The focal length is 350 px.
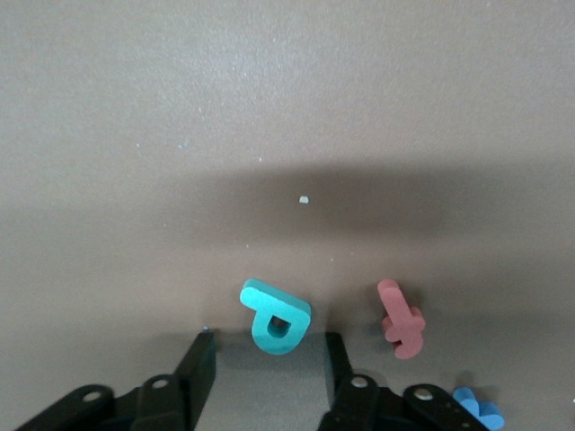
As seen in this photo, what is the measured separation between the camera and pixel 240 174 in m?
0.139

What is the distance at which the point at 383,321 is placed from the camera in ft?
0.486

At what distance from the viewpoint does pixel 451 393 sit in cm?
15.7

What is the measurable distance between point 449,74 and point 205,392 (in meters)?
0.158

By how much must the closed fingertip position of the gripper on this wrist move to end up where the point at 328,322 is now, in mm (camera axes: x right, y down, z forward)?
(27, -17, -12)

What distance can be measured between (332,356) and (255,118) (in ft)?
0.317

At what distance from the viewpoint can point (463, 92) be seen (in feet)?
0.416

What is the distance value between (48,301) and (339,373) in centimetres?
13.4

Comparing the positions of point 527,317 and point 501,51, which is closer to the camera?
point 501,51

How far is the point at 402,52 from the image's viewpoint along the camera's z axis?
0.125 m

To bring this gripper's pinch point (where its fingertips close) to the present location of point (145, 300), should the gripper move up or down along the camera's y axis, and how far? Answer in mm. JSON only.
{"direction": "up", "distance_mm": 26}

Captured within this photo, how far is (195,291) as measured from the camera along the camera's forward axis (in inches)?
5.99

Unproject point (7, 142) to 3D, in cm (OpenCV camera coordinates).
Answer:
(-11.6, -3.2, 14.2)

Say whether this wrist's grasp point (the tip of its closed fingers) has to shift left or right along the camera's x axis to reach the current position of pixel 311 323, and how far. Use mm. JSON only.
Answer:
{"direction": "right", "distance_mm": 19}

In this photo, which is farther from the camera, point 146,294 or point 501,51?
point 146,294

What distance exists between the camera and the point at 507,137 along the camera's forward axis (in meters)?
0.129

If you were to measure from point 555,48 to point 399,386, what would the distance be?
148mm

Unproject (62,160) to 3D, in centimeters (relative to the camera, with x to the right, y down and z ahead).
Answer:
(-9.4, -2.4, 14.2)

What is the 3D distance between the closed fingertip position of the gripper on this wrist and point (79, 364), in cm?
9.1

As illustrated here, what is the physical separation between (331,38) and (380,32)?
0.057 ft

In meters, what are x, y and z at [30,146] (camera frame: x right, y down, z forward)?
(-0.107, -0.030, 0.142)

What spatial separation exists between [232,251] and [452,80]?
0.353ft

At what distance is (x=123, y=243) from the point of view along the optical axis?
14.9cm

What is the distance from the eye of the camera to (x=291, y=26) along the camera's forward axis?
0.125m
